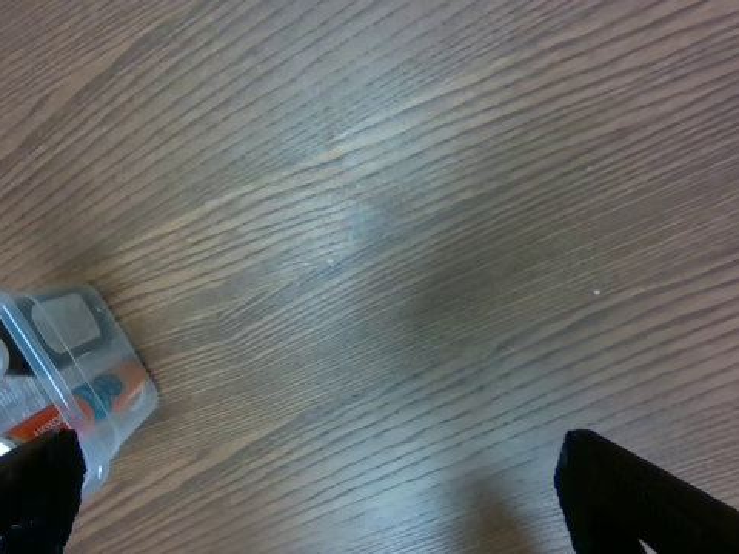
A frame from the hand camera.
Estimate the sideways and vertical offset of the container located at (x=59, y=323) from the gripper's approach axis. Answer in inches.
Left: 6.4 inches, down: 3.5 inches
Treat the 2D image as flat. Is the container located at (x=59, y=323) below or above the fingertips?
Above
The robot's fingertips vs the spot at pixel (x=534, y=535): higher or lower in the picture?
Higher
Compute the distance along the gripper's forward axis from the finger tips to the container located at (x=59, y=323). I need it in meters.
0.202 meters
